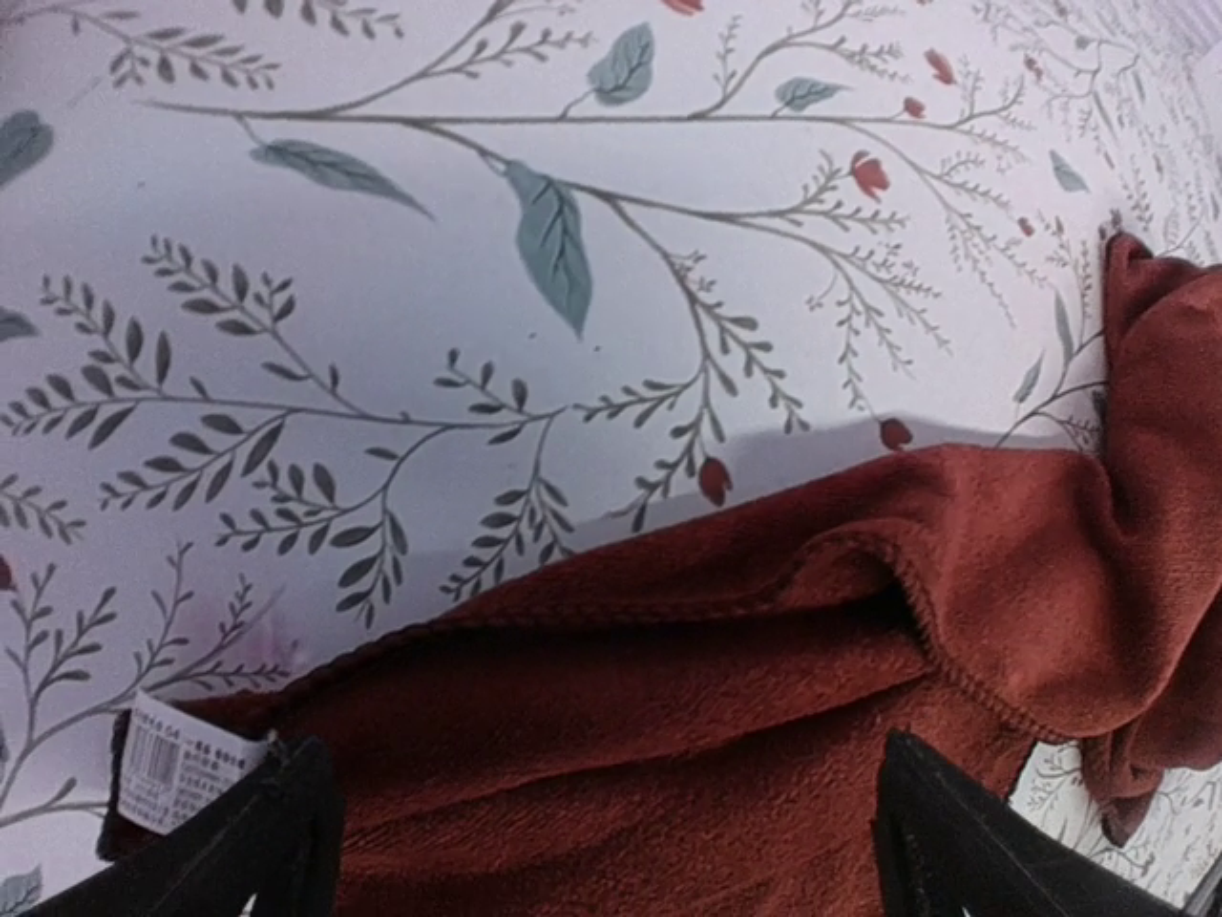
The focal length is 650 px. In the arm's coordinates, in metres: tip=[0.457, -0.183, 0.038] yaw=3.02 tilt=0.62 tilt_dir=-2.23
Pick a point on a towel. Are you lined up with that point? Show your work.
Towel: pixel (638, 730)
Where the gripper would land if lowered straight down: (575, 742)
Offset right in the picture ≈ 0.012 m
Offset up in the picture ≈ 0.000 m
Picture right, in the arm's axes = (cos(yaw), sin(yaw)) = (cos(3.02), sin(3.02)) = (-0.993, 0.121)
Picture up, in the arm's axes = (-sin(yaw), cos(yaw)) = (-0.121, -0.993)
Move = offset right × picture right + offset up × picture up = 0.012 × (-0.993, 0.121) + 0.000 × (-0.121, -0.993) = (-0.012, 0.001) m
Goal = tip + move = (0.457, -0.183) + (-0.012, 0.001) = (0.445, -0.182) m
Length of the move = √((-0.012)² + 0.001²) = 0.012 m
Lined up (within 0.02 m)? 0.012 < 0.02, so yes
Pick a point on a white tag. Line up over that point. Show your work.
White tag: pixel (180, 763)
Where the gripper would land if lowered straight down: (575, 742)
Offset right in the picture ≈ -0.071 m
Offset up in the picture ≈ -0.003 m
Picture right, in the arm's axes = (cos(yaw), sin(yaw)) = (cos(3.02), sin(3.02)) = (-0.993, 0.121)
Picture up, in the arm's axes = (-sin(yaw), cos(yaw)) = (-0.121, -0.993)
Move = offset right × picture right + offset up × picture up = -0.071 × (-0.993, 0.121) + (-0.003) × (-0.121, -0.993) = (0.071, -0.006) m
Goal = tip + move = (0.457, -0.183) + (0.071, -0.006) = (0.528, -0.189) m
Length of the move = √(0.071² + (-0.006)²) = 0.071 m
Lined up before the move (within 0.02 m)? 0.071 ≥ 0.02, so no
